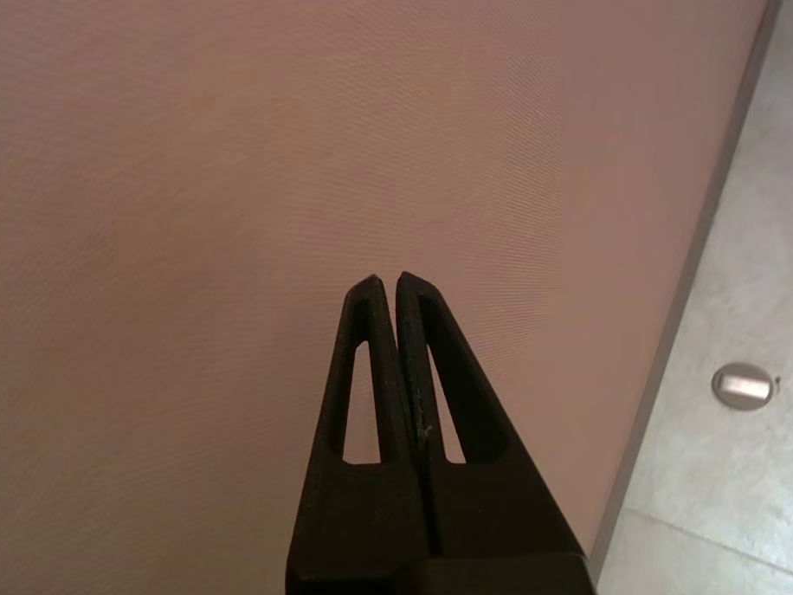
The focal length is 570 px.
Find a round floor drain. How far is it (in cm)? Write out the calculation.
Pixel: (742, 386)
Edges: (731, 408), (753, 364)
Size in the image = √((753 - 731)² + (408 - 364)²) = 49 px
Real size ≈ 5.9 cm
Distance from the camera = focal length × real size / size in the image = 570 × 5.9 / 49 = 68.6 cm
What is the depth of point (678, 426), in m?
0.68
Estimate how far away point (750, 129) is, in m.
0.79
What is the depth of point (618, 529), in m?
0.66
